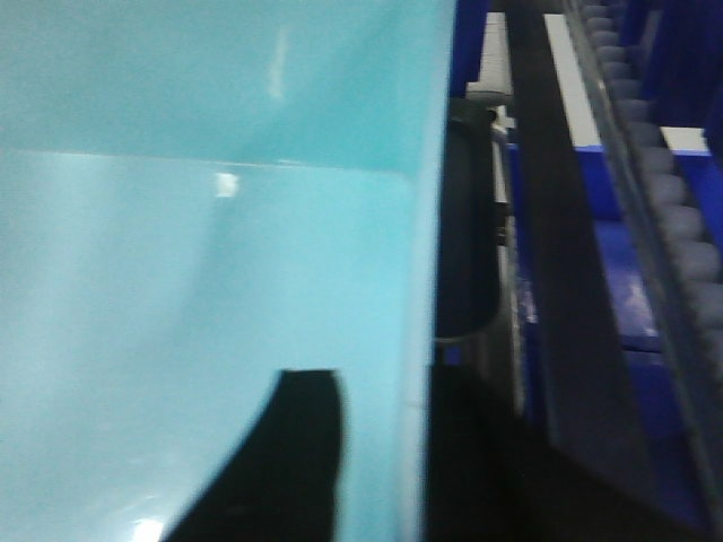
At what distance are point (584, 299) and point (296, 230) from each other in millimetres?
172

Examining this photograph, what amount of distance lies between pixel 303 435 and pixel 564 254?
0.273 metres

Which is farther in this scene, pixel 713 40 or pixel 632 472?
pixel 713 40

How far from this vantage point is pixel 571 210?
0.349 m

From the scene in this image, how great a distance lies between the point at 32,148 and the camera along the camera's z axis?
0.738 ft

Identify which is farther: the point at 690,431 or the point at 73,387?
the point at 690,431

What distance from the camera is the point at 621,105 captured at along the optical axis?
48.3cm

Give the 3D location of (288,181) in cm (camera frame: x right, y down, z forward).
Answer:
(-2.9, -2.9, 22.4)

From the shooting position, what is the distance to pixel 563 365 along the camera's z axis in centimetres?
27.7

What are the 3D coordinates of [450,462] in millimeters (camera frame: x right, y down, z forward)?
(13, 31, 83)

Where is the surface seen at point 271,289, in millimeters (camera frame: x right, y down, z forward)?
(-33, 13, 207)

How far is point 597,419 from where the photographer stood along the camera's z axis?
0.257 metres

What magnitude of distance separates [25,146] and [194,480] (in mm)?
146

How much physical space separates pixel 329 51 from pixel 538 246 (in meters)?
0.185

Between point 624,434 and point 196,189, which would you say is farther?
point 624,434

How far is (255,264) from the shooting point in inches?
8.24

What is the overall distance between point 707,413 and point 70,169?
0.326m

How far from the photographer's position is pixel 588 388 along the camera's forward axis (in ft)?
0.877

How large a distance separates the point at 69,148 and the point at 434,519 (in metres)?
0.210

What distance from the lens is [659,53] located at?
1.450 feet

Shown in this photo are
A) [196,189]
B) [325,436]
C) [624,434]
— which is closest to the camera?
[325,436]

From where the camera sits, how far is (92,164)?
0.224m

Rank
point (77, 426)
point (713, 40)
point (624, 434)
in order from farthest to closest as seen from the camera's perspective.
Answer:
point (713, 40) → point (624, 434) → point (77, 426)
